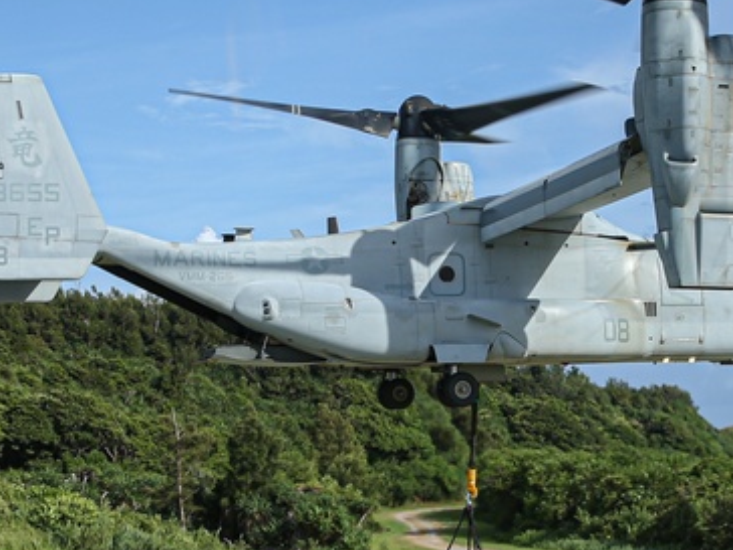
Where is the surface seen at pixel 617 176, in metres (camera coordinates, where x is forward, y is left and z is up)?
(16.26, -2.82, 1.11)

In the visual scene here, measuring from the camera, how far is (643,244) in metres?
18.1

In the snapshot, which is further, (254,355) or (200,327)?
(200,327)

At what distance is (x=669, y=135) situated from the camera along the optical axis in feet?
47.9

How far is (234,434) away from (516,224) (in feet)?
96.9

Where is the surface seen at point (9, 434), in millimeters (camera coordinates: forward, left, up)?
(50950, 12054, -5390)

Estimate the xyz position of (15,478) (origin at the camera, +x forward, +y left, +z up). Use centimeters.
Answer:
(4541, 1056, -614)

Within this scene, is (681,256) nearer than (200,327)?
Yes

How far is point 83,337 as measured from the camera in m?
76.5

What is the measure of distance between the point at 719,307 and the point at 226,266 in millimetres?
6123

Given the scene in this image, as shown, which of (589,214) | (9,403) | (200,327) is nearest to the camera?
(589,214)

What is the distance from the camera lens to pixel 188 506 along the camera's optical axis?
4340 cm

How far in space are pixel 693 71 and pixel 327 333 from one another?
5097mm

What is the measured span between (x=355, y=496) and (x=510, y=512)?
14.5 meters

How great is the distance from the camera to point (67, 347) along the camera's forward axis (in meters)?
74.2

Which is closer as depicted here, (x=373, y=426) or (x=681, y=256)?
(x=681, y=256)

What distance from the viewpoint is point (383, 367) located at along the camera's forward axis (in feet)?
58.4

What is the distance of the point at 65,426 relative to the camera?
51.7 metres

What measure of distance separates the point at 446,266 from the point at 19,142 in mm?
5031

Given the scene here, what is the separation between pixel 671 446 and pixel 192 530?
42.5 m

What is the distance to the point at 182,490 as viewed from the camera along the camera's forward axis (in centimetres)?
4309

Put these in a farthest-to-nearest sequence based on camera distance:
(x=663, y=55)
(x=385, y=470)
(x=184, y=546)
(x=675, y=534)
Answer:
1. (x=385, y=470)
2. (x=675, y=534)
3. (x=184, y=546)
4. (x=663, y=55)

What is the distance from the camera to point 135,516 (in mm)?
40030
